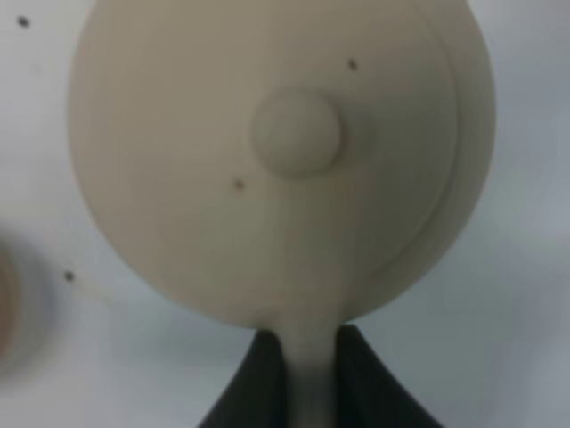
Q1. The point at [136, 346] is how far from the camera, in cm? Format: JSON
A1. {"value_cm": 19.7}

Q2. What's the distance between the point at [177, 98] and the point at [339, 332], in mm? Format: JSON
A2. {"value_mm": 84}

